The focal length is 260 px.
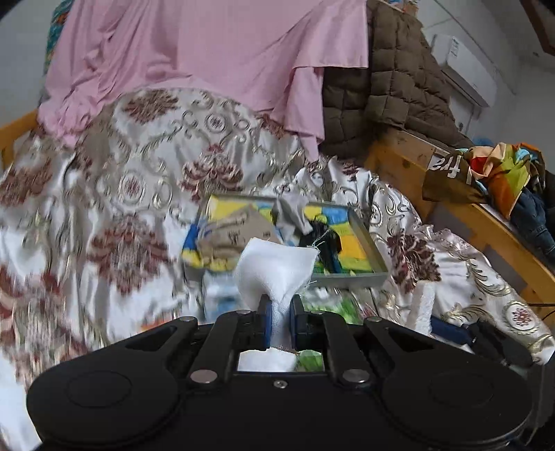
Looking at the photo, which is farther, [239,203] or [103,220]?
[239,203]

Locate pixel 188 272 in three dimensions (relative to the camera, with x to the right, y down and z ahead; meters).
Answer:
(-0.146, 0.053, 0.391)

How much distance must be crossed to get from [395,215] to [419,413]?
0.623m

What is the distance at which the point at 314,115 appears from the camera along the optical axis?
0.780m

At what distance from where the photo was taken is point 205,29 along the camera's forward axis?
2.377 ft

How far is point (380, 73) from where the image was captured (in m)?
0.658

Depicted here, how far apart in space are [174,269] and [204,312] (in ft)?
0.354

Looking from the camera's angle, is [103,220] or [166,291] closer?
[166,291]

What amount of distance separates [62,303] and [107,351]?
289 millimetres

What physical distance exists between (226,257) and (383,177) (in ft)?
1.942

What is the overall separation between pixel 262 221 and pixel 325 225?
0.118 metres

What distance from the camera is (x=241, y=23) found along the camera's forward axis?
76.2 centimetres

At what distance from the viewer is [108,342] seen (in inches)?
9.96

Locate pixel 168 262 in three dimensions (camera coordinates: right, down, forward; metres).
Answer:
(-0.190, 0.039, 0.411)

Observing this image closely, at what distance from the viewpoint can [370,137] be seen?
0.792 meters

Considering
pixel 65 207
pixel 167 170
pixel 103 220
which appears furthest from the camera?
pixel 167 170

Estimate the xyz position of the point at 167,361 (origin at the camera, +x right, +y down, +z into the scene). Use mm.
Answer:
(-33, 35, 64)

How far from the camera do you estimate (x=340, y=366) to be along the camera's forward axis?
63mm

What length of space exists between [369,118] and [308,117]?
19.7cm

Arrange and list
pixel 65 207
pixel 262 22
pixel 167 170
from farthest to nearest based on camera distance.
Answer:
pixel 262 22
pixel 167 170
pixel 65 207

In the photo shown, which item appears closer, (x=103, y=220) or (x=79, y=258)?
(x=79, y=258)

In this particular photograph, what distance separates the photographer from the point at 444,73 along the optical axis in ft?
3.841

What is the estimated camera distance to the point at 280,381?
0.200ft
